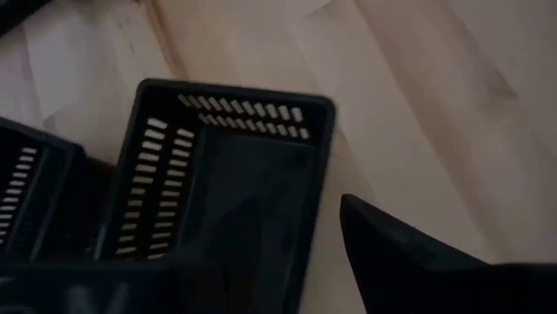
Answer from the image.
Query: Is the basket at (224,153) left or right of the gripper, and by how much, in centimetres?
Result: left: 5.2
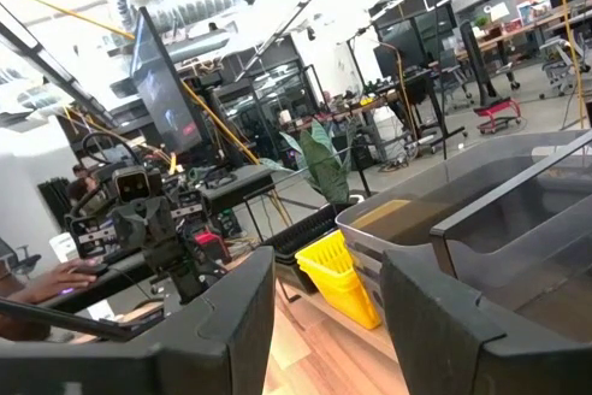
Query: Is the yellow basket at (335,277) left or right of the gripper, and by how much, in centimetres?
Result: right: 2.7
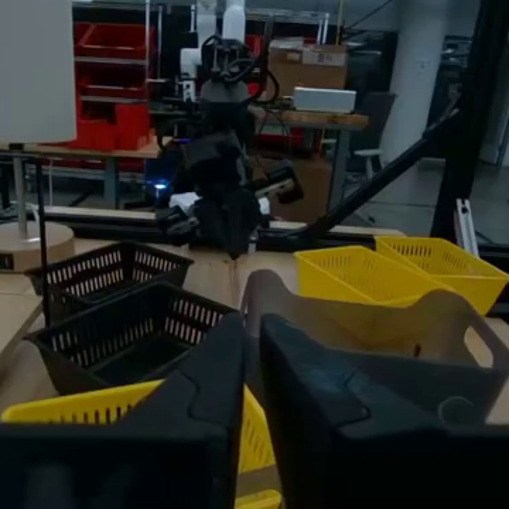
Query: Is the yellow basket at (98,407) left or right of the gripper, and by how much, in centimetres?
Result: left: 8.9
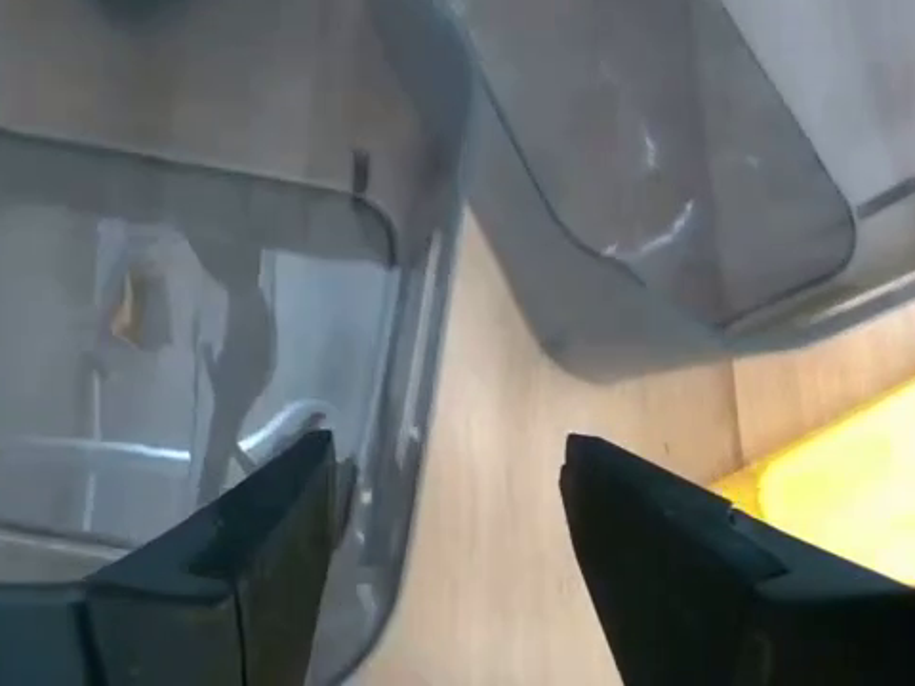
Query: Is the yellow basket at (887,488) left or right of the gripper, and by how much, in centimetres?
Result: right: 14.4
